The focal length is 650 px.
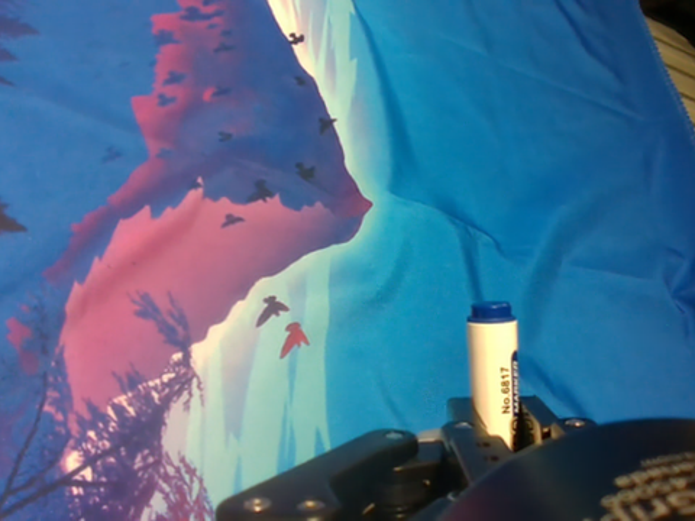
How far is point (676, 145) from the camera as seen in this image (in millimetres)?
576

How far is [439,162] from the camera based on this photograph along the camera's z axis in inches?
18.09

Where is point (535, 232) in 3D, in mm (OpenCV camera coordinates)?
(133, -20, 458)

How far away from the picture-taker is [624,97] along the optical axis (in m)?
0.619

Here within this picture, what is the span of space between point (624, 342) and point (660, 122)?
0.272m

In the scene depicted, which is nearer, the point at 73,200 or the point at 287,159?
the point at 73,200

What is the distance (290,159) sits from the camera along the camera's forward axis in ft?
1.331

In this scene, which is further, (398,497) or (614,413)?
(614,413)

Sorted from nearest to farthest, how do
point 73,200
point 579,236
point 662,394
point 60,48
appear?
point 73,200 → point 60,48 → point 662,394 → point 579,236

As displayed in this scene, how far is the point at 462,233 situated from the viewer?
0.419 metres

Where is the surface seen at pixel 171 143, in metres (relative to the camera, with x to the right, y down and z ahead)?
(-0.099, -0.066, 0.377)

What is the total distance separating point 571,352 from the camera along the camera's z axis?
0.411 m

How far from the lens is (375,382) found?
34.3 centimetres

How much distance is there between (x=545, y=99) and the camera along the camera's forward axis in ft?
1.848

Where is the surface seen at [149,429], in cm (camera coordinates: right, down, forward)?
(-8.5, 7.3, 28.9)

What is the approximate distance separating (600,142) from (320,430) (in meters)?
0.383

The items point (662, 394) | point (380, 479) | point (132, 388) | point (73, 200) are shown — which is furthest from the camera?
point (662, 394)

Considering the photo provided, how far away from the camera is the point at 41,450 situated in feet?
0.883

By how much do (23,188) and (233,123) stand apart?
0.411 feet

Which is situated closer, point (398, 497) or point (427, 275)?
point (398, 497)

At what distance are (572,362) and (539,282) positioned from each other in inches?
2.25

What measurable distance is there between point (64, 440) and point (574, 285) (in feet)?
1.065

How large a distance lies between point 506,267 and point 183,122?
0.721 feet
